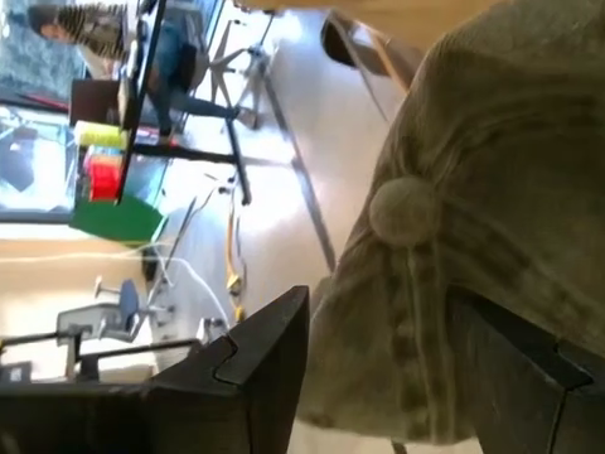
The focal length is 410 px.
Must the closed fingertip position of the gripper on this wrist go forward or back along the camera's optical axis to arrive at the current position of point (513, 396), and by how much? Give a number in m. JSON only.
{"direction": "back", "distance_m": 0.040}

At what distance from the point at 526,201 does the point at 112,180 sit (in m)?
2.535

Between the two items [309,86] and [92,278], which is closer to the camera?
[309,86]

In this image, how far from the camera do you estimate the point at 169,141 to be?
110.86 inches

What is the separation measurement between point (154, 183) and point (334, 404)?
13.905 feet

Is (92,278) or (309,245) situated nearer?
(309,245)

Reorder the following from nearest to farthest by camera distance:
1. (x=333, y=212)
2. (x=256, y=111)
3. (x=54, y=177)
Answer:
(x=333, y=212) → (x=256, y=111) → (x=54, y=177)

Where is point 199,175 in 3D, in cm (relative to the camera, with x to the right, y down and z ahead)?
(-85.9, -43.2, 357.3)

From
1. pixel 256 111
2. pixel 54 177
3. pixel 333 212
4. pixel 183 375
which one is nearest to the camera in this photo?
pixel 183 375

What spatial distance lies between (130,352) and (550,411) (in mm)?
3466

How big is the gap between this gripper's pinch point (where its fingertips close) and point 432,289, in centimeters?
1.5

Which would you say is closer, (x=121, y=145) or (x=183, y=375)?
(x=183, y=375)

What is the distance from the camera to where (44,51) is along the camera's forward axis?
3097 millimetres

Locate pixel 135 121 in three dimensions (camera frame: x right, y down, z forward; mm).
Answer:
(-804, -511, 2072)

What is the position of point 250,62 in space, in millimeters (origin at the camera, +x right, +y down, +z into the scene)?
(-360, -1159, 2932)

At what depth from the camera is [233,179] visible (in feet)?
10.084

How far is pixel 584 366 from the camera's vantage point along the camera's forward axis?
0.058 metres

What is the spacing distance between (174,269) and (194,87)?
2140 mm

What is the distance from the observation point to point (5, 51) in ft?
10.015

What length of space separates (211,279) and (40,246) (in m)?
1.947

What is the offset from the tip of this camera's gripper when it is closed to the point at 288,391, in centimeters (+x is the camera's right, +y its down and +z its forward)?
(-2.4, 1.1, -2.9)

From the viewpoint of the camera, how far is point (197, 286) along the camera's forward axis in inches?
145.73

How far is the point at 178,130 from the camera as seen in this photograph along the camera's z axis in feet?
9.804

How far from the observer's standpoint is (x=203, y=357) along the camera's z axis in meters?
0.068

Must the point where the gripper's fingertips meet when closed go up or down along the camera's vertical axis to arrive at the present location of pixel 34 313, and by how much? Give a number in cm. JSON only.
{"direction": "down", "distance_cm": 77.0}

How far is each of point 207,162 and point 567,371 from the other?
9.742 ft

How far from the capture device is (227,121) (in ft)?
10.070
